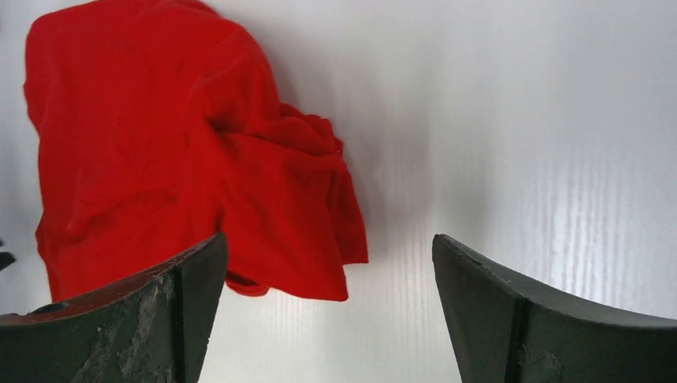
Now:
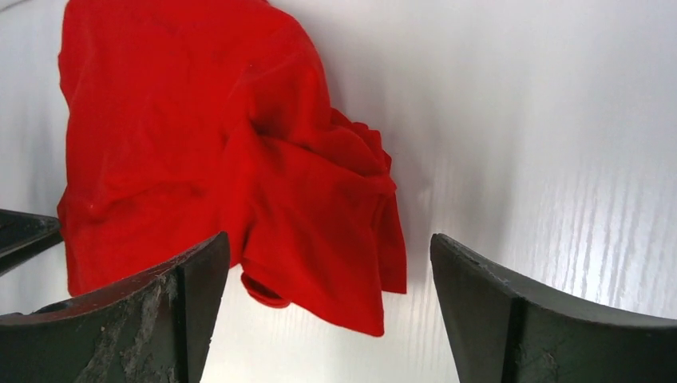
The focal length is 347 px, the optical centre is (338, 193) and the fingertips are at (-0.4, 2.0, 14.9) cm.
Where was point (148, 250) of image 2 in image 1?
[129, 261]
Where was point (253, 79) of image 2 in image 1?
[206, 82]
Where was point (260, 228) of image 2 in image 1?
[229, 220]
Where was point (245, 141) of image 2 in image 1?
[204, 139]
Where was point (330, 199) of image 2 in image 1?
[287, 182]
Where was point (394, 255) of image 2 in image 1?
[352, 228]
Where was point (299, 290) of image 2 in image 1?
[271, 272]
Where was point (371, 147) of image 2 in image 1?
[320, 132]
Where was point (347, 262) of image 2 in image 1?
[309, 237]
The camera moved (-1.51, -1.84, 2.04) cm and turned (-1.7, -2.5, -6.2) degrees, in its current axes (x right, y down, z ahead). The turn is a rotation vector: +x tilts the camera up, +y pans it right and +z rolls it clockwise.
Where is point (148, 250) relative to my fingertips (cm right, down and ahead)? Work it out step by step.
Same point in image 1: (129, 261)
Lens distortion: small
With the camera's turn undone = (129, 261) rotated by (1.7, 2.5, 6.2) degrees = (145, 227)
Parallax in y = 227 - 250 = -23 px
Pixels from centre = 227 - 193 = 34 px
Depth = (focal length * move down - pixels from centre * move ahead) / parallax = (347 * (-1.84) - 34 * 2.04) / (-23) = (-638.48 - 69.36) / (-23) = -707.84 / (-23) = 30.8 cm
Right of the camera ~ -17.2 cm
Down from the camera ~ 5.1 cm
Offset = (right, down, depth) - fingertips = (-17.2, 5.1, 30.8) - (-0.4, 2.0, 14.9) = (-16.8, 3.1, 15.9) cm
Is that point where the fingertips would close? no
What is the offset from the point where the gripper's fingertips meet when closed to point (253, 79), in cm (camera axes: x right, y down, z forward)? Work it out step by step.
Same point in image 1: (206, 82)
Lens distortion: small
With the camera's turn undone = (206, 82) rotated by (1.7, 2.5, 6.2) degrees = (235, 59)
Parallax in y = 59 - 79 = -20 px
Pixels from centre = 59 - 193 = -134 px
Depth = (focal length * move down - pixels from centre * move ahead) / parallax = (347 * (-1.84) - (-134) * 2.04) / (-20) = (-638.48 - (-273.36)) / (-20) = -365.12 / (-20) = 18.3 cm
Right of the camera = (x - centre x) * depth / focal length = (253 - 338) * 18.3 / 347 = -4.5 cm
Down from the camera = (y - centre y) * depth / focal length = (79 - 193) * 18.3 / 347 = -6.0 cm
Offset = (right, down, depth) - fingertips = (-4.5, -6.0, 18.3) - (-0.4, 2.0, 14.9) = (-4.1, -8.0, 3.4) cm
Is that point where the fingertips would close? no
